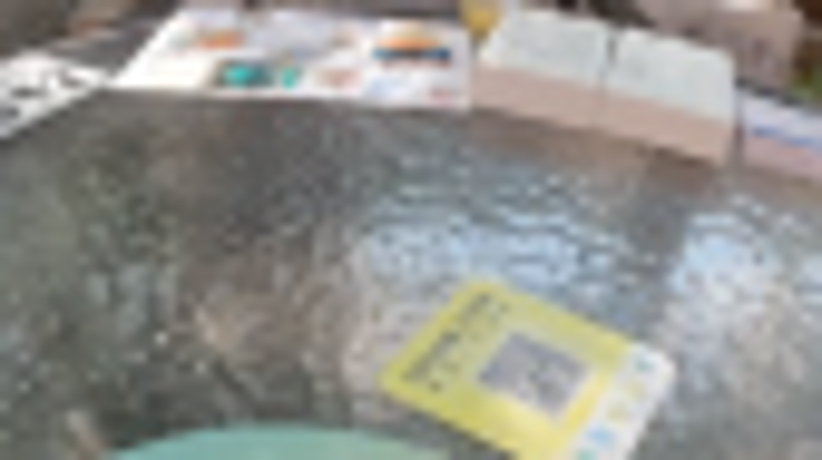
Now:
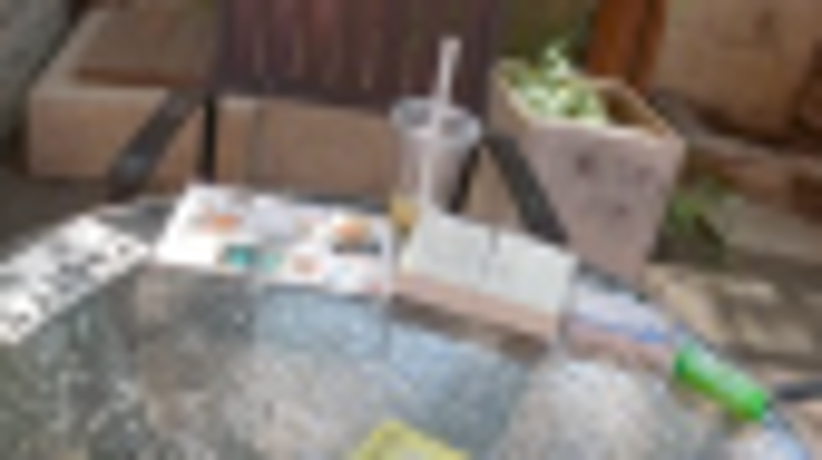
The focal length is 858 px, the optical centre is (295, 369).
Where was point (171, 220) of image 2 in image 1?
[145, 44]
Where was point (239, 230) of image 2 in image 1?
[243, 46]
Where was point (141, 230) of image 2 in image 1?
[102, 59]
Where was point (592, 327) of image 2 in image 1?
[774, 144]
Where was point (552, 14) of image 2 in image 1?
out of view
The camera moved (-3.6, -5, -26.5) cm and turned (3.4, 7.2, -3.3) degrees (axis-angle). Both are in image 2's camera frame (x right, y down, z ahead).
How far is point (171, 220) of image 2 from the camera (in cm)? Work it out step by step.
Same point in image 1: (145, 44)
Lens distortion: too large to triangulate
Depth ≈ 80.4 cm
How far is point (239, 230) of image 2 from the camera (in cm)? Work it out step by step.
Same point in image 1: (243, 46)
Lens distortion: too large to triangulate
Depth ≈ 80.4 cm
